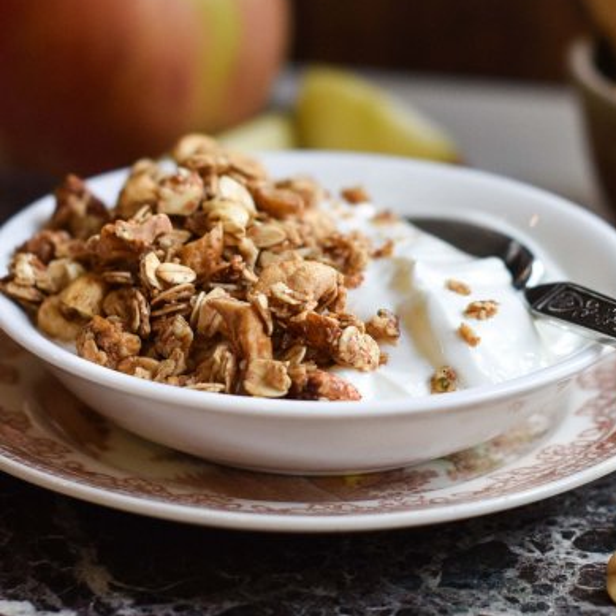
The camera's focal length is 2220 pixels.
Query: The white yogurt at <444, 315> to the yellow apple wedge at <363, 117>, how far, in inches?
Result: I get 10.5 in.
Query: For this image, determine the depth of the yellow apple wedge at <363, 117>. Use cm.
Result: The depth is 75.1 cm.
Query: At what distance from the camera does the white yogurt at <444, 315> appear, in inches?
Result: The camera is 19.4 in from the white yogurt at <444, 315>.
